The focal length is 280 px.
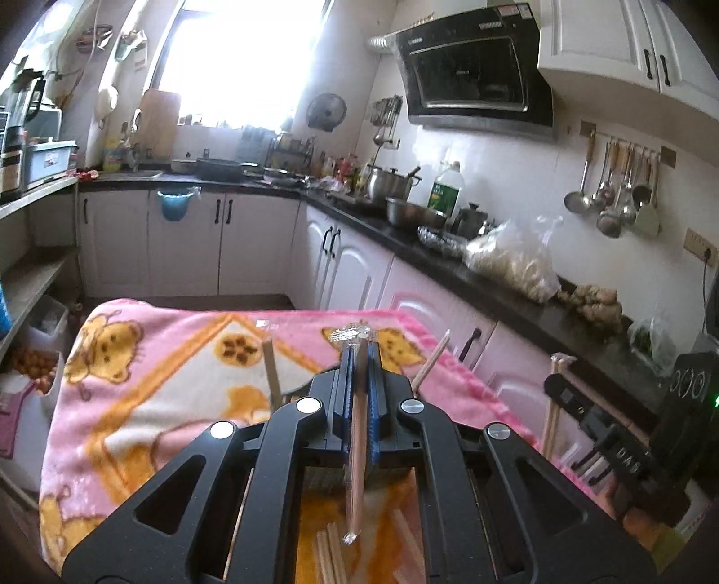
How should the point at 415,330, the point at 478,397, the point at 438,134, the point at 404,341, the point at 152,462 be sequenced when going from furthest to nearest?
the point at 438,134 → the point at 415,330 → the point at 404,341 → the point at 478,397 → the point at 152,462

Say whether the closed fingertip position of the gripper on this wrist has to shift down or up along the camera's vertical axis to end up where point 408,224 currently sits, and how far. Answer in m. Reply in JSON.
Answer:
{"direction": "up", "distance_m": 0.265}

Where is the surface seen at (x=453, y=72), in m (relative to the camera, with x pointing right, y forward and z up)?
(0.443, 0.960, 1.011)

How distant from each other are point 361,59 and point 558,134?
5.436ft

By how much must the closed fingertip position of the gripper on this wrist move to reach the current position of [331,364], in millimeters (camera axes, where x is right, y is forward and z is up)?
(-51, 371, -110)

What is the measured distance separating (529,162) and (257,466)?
1.28 metres

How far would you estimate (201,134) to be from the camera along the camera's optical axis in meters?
1.42

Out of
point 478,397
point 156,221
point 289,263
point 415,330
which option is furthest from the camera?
point 289,263

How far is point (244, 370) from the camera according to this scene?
42.3 centimetres

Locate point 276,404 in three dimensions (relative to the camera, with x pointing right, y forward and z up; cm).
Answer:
(-8.2, 24.8, -11.6)

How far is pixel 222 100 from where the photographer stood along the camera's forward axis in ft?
4.62

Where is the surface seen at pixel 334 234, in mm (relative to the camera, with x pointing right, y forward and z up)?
(-104, 1147, 220)

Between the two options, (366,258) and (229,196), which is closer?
(366,258)

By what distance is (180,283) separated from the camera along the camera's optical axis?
1.28m

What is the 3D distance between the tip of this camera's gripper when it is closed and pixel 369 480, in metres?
0.25

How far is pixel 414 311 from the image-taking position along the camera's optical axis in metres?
0.78

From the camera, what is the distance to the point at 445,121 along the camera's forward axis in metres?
1.21

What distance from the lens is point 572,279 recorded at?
816mm

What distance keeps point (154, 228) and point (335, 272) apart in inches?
37.20

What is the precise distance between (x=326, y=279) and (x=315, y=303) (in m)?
0.17

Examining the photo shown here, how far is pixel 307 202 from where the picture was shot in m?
1.39

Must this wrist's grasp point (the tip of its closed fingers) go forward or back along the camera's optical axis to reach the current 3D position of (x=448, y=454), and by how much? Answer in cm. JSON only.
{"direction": "back", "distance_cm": 7.3}

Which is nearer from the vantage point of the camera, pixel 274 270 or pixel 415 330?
pixel 415 330

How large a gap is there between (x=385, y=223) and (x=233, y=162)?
110.5 cm

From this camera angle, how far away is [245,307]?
146.7 cm

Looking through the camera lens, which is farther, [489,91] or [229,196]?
[229,196]

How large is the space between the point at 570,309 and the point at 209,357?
0.90 m
